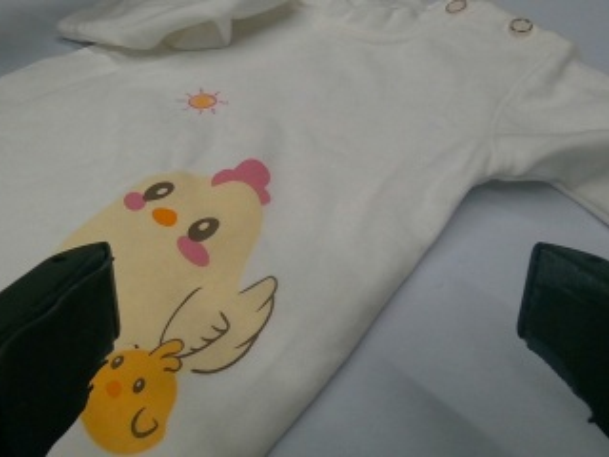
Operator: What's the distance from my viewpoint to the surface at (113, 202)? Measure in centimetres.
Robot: Roughly 17.0 cm.
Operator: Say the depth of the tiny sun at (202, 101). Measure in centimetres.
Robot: Roughly 22.1 cm.
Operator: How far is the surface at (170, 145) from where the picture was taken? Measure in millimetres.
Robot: Roughly 194 mm.
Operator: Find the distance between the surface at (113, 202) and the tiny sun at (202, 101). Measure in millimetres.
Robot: Roughly 81 mm.
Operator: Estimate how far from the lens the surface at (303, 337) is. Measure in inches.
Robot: Roughly 5.0 in.
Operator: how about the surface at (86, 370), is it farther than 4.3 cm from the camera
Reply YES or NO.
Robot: YES.
